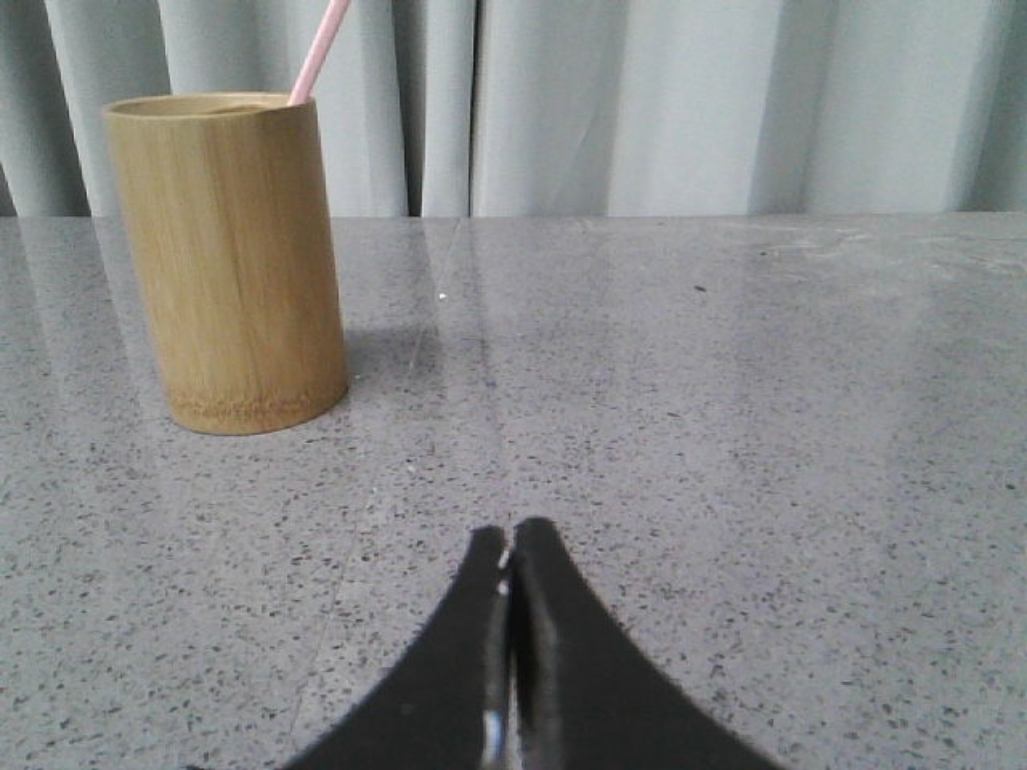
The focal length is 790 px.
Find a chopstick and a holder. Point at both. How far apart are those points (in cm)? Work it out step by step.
Chopstick: pixel (318, 48), depth: about 31.1 cm
Holder: pixel (228, 262), depth: about 30.0 cm
Offset in the image plane: about 9.1 cm
Depth offset = 31.1 - 30.0 = 1.1 cm
Straight-line distance = sqrt(offset in the image plane^2 + depth offset^2) = sqrt(9.1^2 + 1.1^2) = 9.2 cm
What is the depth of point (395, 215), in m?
0.68
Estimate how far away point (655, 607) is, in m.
0.23
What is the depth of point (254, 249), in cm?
30.2
